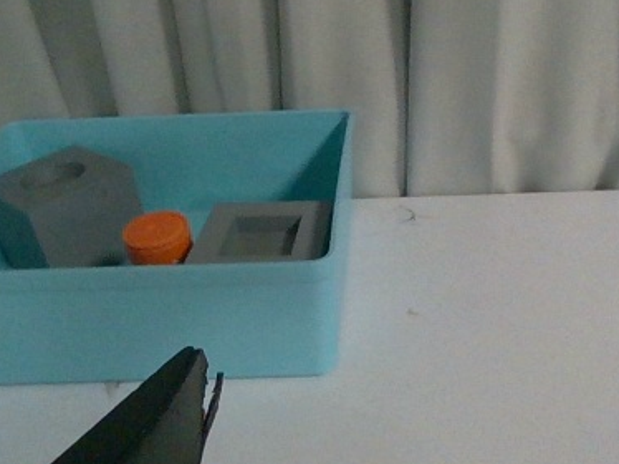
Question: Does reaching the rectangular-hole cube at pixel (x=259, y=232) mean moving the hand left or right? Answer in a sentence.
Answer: From the hand's current position, the rectangular-hole cube at pixel (x=259, y=232) is to the left.

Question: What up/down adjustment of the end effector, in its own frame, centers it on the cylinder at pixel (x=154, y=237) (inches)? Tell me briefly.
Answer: It's 6.9 inches down in the gripper's frame.

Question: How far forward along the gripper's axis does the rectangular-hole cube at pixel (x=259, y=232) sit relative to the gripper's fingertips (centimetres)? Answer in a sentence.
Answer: Counting only the direction the gripper points, the rectangular-hole cube at pixel (x=259, y=232) is ahead of the jaw tips by 31.9 centimetres.

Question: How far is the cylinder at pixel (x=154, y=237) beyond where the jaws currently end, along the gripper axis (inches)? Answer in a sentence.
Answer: The fingertips would come level with the cylinder at pixel (x=154, y=237) after a forward move of 11.9 inches.

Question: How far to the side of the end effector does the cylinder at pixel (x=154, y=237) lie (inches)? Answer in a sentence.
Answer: For the fingers to line up with the cylinder at pixel (x=154, y=237), the hand should shift 6.8 inches to the left.

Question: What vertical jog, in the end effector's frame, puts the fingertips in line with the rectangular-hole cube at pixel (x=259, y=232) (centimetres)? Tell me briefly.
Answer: Go 18.2 centimetres down.

